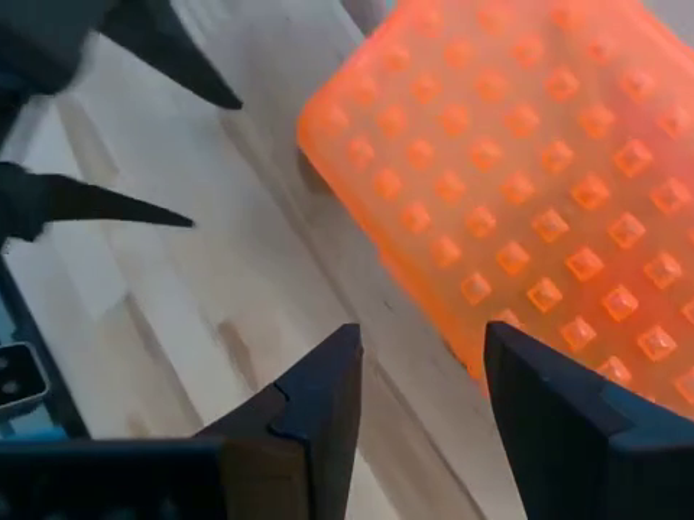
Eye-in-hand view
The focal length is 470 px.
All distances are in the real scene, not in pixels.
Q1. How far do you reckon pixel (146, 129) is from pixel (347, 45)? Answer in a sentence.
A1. Going straight from pixel (146, 129) to pixel (347, 45) covers 14.4 centimetres.

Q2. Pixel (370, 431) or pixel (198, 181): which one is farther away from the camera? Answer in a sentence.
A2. Comparing pixel (198, 181) and pixel (370, 431), the more distant object is pixel (198, 181).

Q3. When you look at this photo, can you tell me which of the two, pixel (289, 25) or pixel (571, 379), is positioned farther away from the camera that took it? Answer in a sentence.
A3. Of pixel (289, 25) and pixel (571, 379), the one with the larger depth is pixel (289, 25).

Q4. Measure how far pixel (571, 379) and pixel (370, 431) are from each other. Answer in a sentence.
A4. Going straight from pixel (571, 379) to pixel (370, 431) covers 19.8 centimetres.

